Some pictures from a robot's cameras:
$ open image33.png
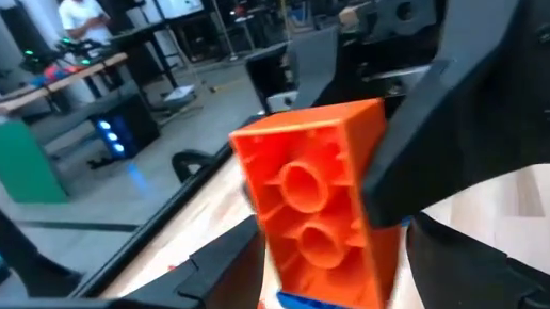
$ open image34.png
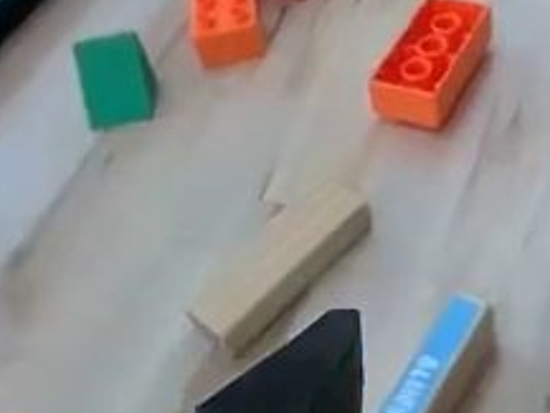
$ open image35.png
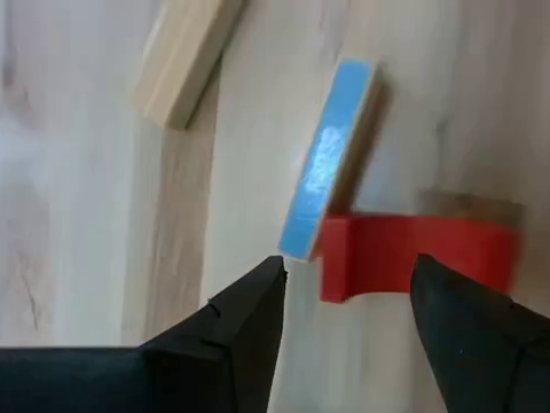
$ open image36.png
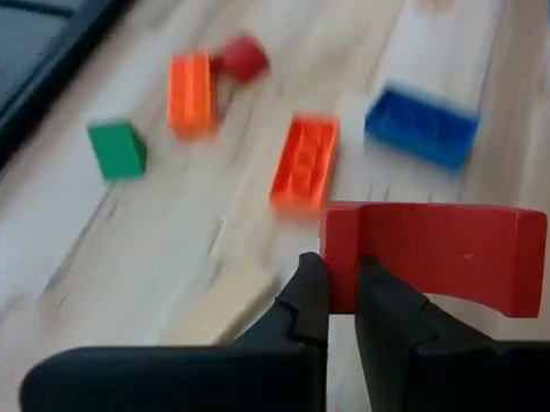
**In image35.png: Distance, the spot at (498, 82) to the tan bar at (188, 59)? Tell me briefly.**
Just about 0.4 ft.

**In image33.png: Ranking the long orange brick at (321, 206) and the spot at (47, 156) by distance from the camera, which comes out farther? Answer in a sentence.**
That's the spot at (47, 156).

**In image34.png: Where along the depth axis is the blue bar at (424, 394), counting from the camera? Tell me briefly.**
0.8 ft, roughly.

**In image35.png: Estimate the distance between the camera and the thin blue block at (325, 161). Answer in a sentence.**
The thin blue block at (325, 161) sits about 0.4 ft away.

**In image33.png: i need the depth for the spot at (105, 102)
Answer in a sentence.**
It's roughly 12.3 ft from the lens.

